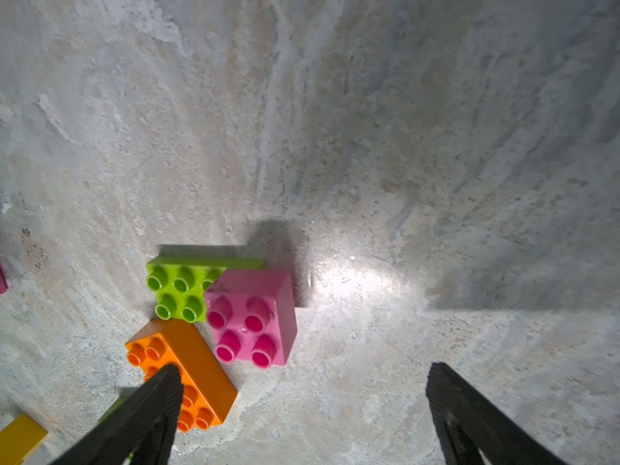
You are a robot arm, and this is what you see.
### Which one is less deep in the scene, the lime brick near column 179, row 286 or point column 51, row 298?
lime brick near column 179, row 286

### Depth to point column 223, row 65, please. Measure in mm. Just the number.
100

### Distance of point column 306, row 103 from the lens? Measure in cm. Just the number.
9.8

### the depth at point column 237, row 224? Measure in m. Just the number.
0.123

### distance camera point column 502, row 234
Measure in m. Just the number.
0.100

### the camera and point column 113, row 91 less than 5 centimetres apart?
no

